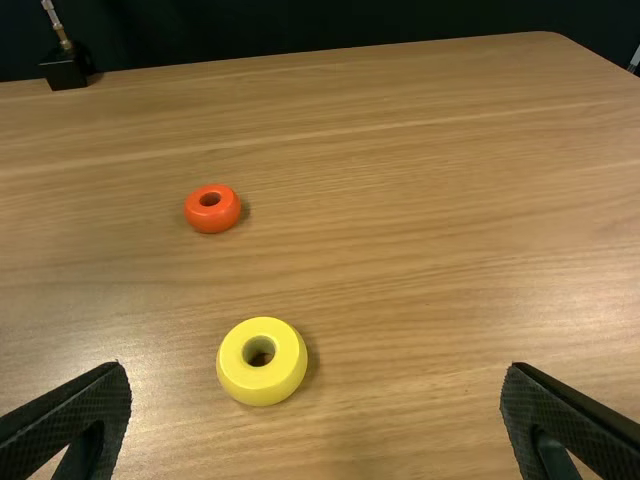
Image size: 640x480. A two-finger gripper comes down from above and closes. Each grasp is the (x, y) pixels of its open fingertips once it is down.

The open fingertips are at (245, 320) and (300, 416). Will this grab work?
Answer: Yes

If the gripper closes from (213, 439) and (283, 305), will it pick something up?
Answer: Yes

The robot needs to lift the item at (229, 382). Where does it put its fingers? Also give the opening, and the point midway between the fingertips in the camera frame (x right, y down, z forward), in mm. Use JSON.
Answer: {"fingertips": [[201, 390], [324, 349]], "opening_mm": 71, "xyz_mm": [-27, 71, 215]}

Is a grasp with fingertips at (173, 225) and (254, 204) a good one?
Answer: Yes

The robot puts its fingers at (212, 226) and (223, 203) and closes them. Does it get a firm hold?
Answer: No

